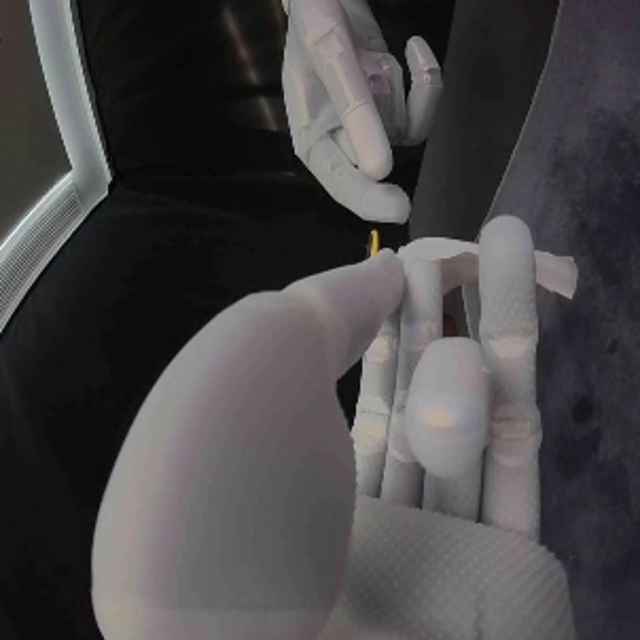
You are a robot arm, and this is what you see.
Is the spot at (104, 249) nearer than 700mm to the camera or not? no
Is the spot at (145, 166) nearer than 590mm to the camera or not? no
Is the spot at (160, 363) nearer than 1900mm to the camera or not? yes
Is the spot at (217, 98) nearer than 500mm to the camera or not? no
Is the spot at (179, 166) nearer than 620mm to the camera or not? no
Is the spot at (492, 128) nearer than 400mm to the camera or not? yes
